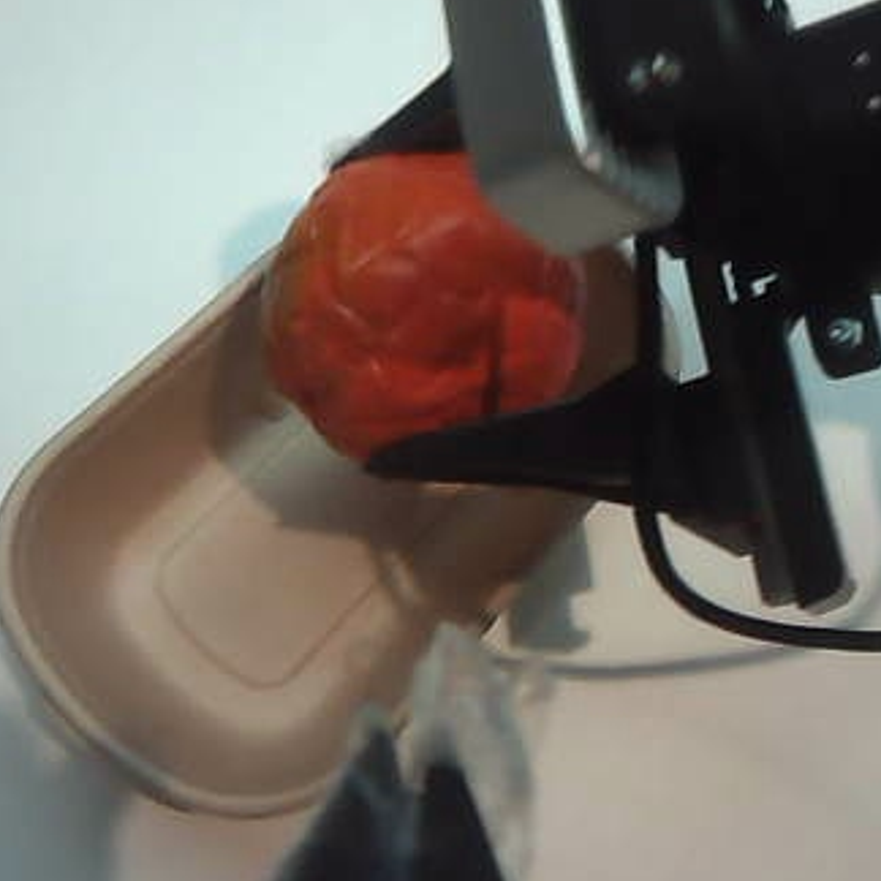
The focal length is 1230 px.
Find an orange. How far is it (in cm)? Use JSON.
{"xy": [420, 314], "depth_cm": 25.9}
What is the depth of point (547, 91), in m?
0.170
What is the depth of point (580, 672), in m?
0.359
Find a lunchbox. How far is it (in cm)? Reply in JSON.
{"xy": [80, 648], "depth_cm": 31.9}
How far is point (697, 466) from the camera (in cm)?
22.9
